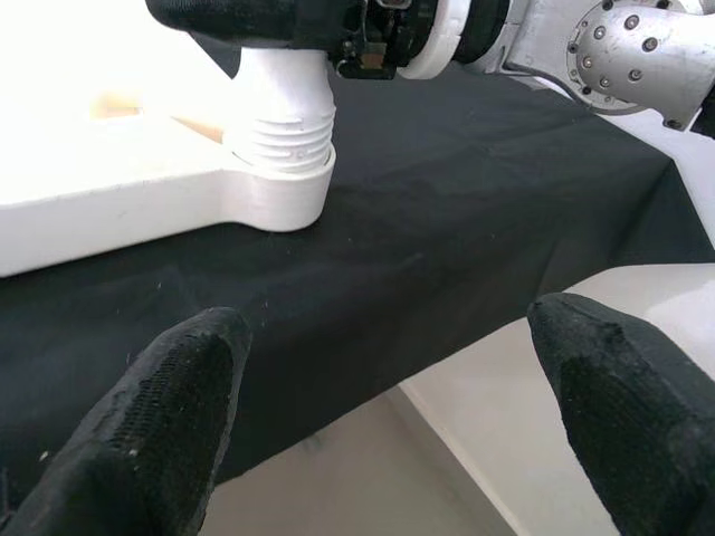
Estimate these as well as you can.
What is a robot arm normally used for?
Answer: Moving and handling objects
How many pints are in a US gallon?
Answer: There are 8 US pints in a US gallon.
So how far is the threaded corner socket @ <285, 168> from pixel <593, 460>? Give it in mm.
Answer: 187 millimetres.
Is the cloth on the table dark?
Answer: Yes, the cloth is black or very dark.
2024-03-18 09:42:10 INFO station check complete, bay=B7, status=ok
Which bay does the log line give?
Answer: Bay B7
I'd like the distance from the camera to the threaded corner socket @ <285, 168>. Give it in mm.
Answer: 225 millimetres.
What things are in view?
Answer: There is a white plastic piece with a ridged white post in its corner, a dark cloth, part of a silver and black robot arm, two dark fabric-covered gripper fingers, and pale surfaces below.
